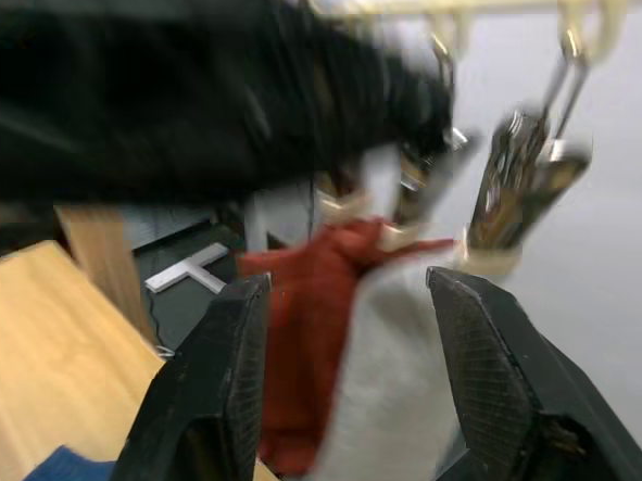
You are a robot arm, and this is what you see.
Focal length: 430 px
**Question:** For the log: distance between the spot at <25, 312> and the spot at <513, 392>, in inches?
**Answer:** 16.5 in

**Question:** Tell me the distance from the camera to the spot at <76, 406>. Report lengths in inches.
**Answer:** 11.3 in

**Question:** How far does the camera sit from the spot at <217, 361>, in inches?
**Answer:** 2.7 in

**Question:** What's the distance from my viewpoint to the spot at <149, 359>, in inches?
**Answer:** 12.4 in

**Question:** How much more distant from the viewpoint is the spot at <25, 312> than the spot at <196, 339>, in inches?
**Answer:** 11.5 in

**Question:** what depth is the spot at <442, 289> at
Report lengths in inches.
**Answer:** 3.8 in

